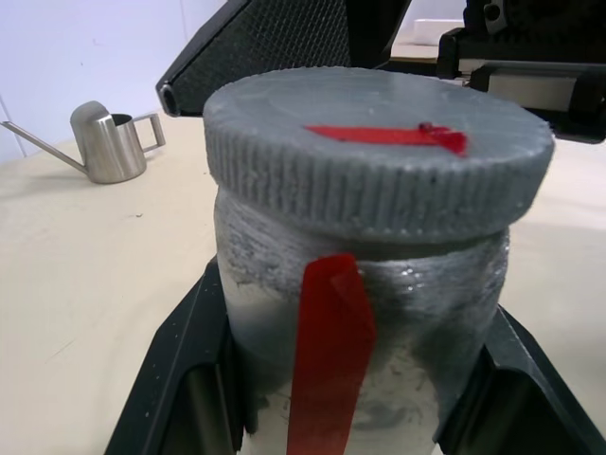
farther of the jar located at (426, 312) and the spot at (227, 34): the spot at (227, 34)
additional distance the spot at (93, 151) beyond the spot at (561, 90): 31.0 centimetres
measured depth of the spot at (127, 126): 40.7 centimetres
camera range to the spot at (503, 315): 6.8 centimetres
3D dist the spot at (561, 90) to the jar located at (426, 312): 7.5 centimetres
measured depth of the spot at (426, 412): 6.1 centimetres
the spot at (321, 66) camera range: 8.0 centimetres
